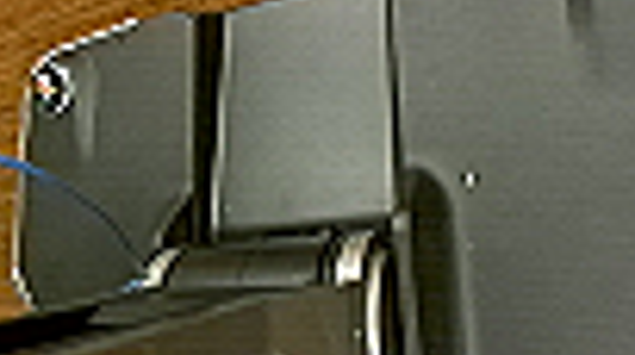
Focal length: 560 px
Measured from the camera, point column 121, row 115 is 56.2 cm away.
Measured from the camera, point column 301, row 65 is 53.3 cm away.
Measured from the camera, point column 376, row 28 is 50.7 cm away.
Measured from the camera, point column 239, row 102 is 54.9 cm away.
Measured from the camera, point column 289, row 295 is 29.4 cm away.
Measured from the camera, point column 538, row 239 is 39.1 cm away.
